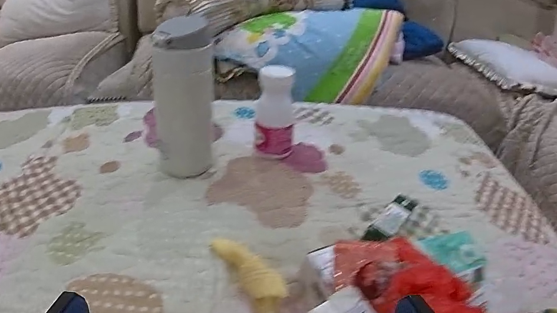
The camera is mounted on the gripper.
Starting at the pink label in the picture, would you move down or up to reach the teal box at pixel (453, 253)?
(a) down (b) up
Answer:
a
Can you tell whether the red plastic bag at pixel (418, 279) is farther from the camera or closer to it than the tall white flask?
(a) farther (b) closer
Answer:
b
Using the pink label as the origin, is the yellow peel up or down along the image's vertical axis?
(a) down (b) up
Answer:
a
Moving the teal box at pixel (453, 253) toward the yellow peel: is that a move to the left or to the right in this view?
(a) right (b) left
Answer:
b
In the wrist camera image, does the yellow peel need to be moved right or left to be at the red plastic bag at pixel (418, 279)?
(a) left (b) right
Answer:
b
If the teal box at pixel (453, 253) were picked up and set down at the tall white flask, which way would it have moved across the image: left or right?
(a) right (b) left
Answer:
b
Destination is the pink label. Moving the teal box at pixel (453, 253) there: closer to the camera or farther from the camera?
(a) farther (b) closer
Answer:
a
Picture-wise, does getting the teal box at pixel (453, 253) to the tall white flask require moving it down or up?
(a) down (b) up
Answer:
b
